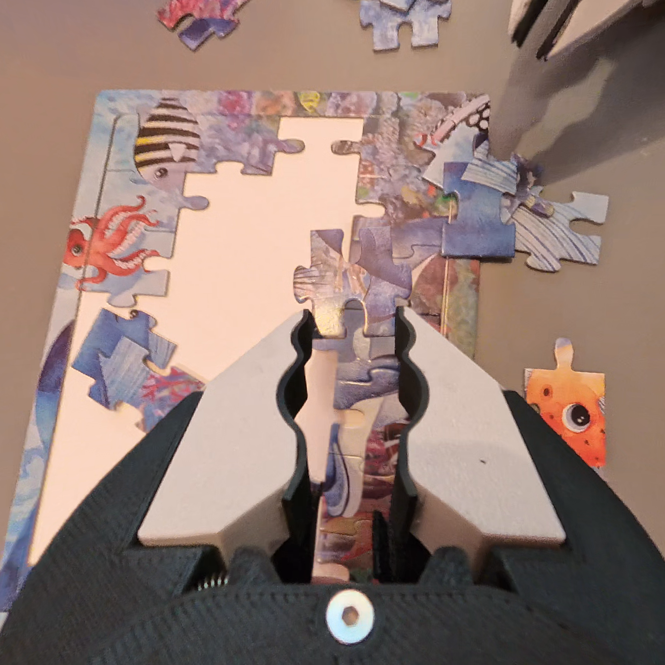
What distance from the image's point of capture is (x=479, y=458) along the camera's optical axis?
7.3 cm

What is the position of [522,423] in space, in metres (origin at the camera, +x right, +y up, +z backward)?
(0.042, -0.020, -0.081)

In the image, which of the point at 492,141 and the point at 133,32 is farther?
the point at 133,32

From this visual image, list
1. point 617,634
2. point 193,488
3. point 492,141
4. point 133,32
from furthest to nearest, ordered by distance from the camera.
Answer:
point 133,32 > point 492,141 > point 193,488 > point 617,634

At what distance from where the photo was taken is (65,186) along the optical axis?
0.741 feet

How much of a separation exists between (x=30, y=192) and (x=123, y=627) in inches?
10.01

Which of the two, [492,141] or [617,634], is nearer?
[617,634]

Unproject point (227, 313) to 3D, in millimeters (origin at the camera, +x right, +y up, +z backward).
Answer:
(-52, 8, -196)

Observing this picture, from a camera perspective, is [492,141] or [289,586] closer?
[289,586]

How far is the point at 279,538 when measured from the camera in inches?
2.78

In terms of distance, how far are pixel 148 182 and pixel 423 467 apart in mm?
215

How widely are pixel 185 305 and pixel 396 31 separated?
0.183m

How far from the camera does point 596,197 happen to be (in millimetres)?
177

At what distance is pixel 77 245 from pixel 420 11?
8.75 inches

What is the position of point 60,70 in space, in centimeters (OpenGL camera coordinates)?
(-15.7, 15.1, -24.2)

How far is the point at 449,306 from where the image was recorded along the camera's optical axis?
179 mm

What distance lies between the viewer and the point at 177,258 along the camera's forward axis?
0.207 metres

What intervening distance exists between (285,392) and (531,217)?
15.3 centimetres

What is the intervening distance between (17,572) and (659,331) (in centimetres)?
32.0

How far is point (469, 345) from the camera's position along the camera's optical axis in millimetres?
174

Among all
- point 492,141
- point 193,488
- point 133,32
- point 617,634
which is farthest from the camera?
point 133,32

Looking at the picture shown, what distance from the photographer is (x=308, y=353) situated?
128 millimetres

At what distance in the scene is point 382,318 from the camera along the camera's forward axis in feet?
0.598
